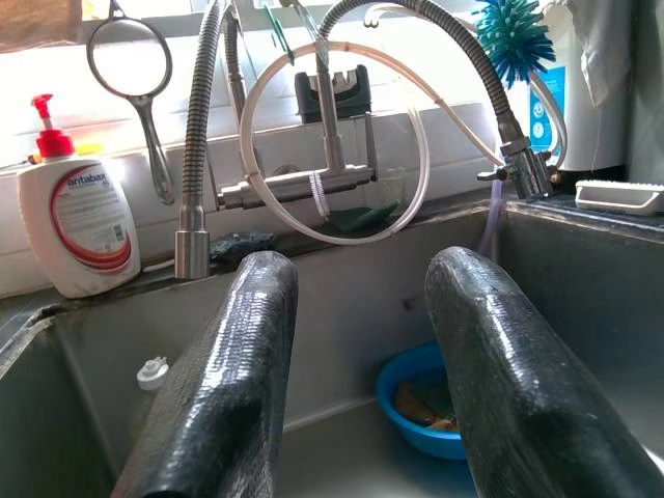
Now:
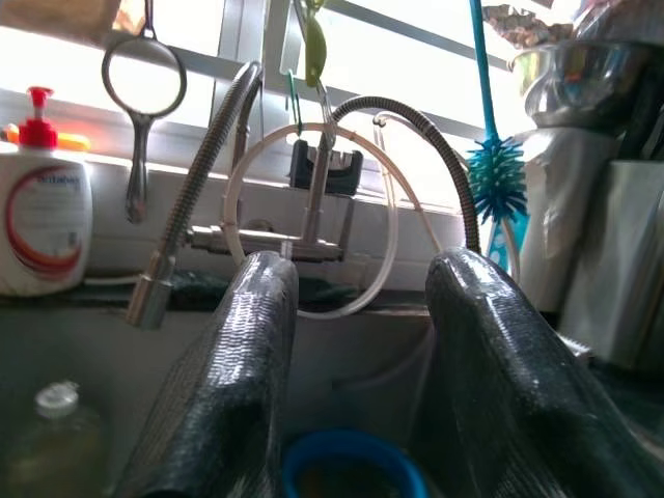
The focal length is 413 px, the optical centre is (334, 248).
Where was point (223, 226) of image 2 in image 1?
[248, 179]
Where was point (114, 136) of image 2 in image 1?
[127, 129]
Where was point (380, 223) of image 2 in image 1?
[405, 133]
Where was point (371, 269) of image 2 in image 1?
[409, 181]
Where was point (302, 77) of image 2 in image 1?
[278, 5]
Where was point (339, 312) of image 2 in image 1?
[389, 231]
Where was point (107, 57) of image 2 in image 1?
[89, 50]
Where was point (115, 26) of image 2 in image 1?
[85, 17]
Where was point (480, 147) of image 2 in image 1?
[485, 4]
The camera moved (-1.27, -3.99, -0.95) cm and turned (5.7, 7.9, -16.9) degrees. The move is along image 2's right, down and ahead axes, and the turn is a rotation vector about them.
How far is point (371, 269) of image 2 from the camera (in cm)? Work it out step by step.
Match in image 1: (409, 181)
Lens distortion: small
Corrected for the turn = (409, 181) rotated by (-5.7, -7.9, 16.9) degrees = (361, 239)
Shift in y = 239 − 269 = -30 px
Pixels from centre = 239 − 248 = -9 px
Depth = (focal length × move down − pixels from centre × move ahead) / shift = (413 × (-3.99) − (-9) × (-0.95)) / (-30) = (-1647.87 − 8.55) / (-30) = -1656.42 / (-30) = 55.2 cm
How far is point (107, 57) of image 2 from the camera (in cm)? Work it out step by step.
Match in image 1: (89, 50)
Lens distortion: small
Corrected for the turn = (89, 50) rotated by (-5.7, -7.9, 16.9) degrees = (89, 12)
Shift in y = 12 − 57 = -45 px
Pixels from centre = 12 − 248 = -236 px
Depth = (focal length × move down − pixels from centre × move ahead) / shift = (413 × (-3.99) − (-236) × (-0.95)) / (-45) = (-1647.87 − 224.2) / (-45) = -1872.07 / (-45) = 41.6 cm
